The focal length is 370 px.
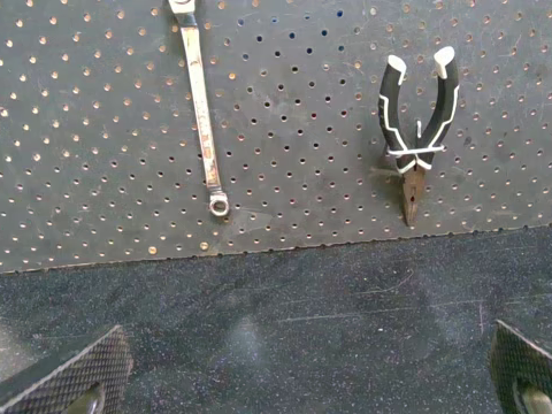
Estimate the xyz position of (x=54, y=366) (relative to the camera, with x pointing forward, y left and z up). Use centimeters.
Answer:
(7.8, 4.5, -3.2)

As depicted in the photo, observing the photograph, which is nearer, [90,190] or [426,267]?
[426,267]

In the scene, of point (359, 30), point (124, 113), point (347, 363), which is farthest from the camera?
point (124, 113)

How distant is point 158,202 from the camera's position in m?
0.36

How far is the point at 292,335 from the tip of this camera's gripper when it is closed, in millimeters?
198

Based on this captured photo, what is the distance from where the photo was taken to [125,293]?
1.148 ft

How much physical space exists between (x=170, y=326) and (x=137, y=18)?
244mm

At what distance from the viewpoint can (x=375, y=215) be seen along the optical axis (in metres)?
0.36

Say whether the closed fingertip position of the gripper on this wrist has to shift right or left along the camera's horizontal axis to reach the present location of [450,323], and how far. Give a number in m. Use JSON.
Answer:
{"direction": "right", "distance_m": 0.126}

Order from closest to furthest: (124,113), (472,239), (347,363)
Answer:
(347,363) < (124,113) < (472,239)

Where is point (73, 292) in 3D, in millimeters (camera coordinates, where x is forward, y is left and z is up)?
(359, 189, -80)

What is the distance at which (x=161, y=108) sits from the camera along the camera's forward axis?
32.3cm

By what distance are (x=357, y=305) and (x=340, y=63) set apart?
19.9cm

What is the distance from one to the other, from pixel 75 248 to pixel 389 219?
0.32 m

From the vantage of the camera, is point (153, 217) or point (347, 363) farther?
point (153, 217)

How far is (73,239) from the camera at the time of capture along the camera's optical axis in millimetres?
381

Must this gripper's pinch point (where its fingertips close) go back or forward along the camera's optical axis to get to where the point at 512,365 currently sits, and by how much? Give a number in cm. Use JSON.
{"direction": "back", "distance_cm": 1.7}

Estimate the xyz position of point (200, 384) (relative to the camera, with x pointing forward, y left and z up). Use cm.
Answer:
(25.8, 5.1, -12.2)

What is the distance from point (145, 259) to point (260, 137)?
175 mm

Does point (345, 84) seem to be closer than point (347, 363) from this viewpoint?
No

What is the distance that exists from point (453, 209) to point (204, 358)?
264mm

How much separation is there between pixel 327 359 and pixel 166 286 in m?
0.17

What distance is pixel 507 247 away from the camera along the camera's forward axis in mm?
339

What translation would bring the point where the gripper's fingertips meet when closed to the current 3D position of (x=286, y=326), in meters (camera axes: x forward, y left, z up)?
(0.197, -0.003, -0.058)

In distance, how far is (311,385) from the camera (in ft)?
0.81

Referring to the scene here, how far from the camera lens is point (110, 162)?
1.133 feet

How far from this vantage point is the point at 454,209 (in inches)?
13.98
